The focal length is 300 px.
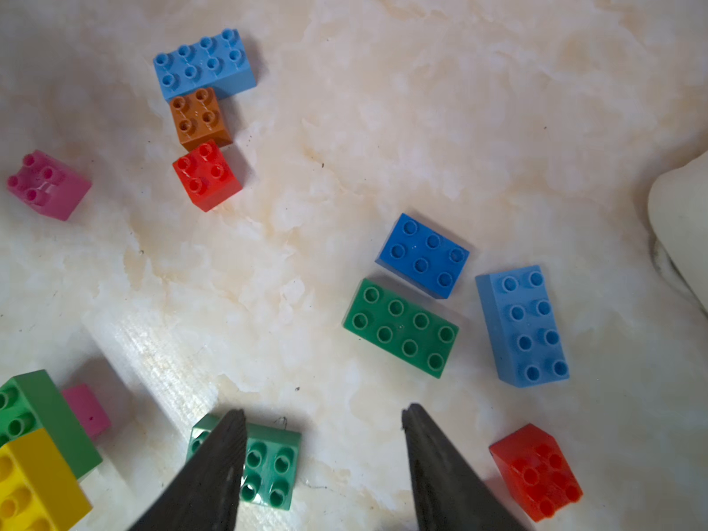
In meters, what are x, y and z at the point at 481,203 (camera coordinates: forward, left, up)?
(0.227, -0.092, 0.043)

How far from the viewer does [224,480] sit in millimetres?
69

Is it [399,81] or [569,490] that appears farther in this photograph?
[399,81]

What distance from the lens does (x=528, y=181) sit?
23.3 centimetres

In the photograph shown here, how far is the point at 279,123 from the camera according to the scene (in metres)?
0.222

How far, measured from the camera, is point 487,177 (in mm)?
231

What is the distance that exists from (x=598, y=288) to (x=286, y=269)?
21.8 cm

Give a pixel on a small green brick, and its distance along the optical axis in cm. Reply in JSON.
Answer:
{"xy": [273, 463], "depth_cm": 17.0}

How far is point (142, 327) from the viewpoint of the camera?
19.2 cm

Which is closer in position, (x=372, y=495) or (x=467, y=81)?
(x=372, y=495)

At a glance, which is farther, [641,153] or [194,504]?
[641,153]

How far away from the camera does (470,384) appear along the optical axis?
8.15 inches

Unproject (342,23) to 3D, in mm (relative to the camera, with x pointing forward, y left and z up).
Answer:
(240, 11, 185)

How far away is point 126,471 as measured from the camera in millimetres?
180

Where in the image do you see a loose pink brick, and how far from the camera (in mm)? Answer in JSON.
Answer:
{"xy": [47, 183], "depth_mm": 180}

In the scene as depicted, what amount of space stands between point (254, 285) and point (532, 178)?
0.217 m

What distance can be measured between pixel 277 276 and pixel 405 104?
0.158 meters

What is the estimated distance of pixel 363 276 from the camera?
8.33 inches

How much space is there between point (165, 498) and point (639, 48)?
39.3 cm
